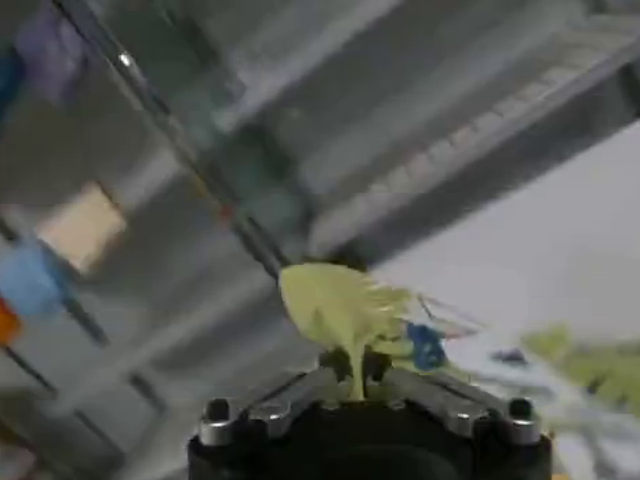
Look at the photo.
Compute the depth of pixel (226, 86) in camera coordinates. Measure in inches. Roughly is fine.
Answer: About 53in.
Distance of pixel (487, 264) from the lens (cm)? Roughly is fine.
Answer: About 50cm.
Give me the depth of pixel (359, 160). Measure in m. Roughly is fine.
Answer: About 1.41m.
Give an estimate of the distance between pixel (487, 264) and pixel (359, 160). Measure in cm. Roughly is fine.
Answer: About 95cm.
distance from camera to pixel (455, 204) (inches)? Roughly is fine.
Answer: About 56in.
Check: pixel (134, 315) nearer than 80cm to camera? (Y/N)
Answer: N.
